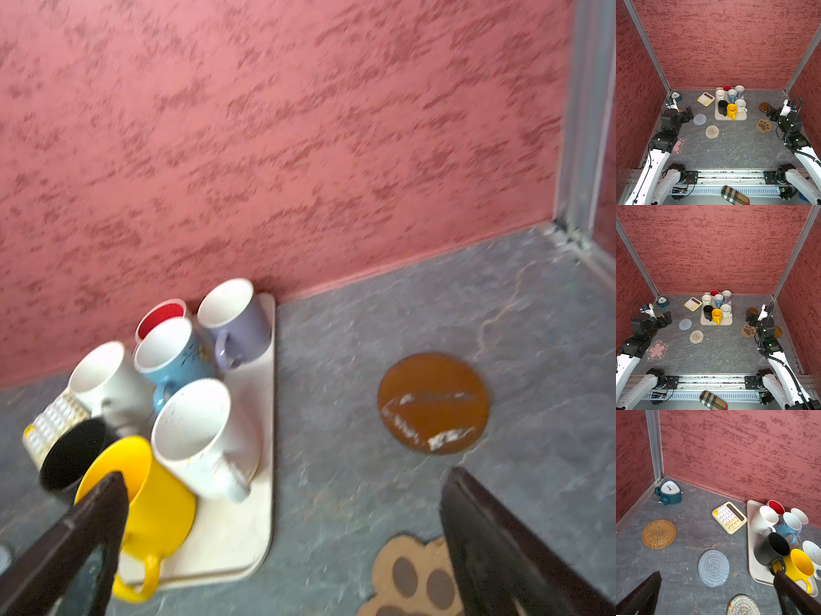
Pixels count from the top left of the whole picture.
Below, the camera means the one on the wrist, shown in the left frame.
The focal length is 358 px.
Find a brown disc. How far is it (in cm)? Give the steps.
Pixel: (432, 403)
Edge pixels: (428, 454), (438, 353)
Size in the image = sqrt((438 - 428)**2 + (454 - 353)**2) = 101 px
Actual size ~ 11.0 cm
Depth = focal length * actual size / size in the image = 358 * 11.0 / 101 = 39.0 cm
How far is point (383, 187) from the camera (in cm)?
51.0
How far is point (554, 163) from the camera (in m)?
0.491
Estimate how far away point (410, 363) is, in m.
0.418
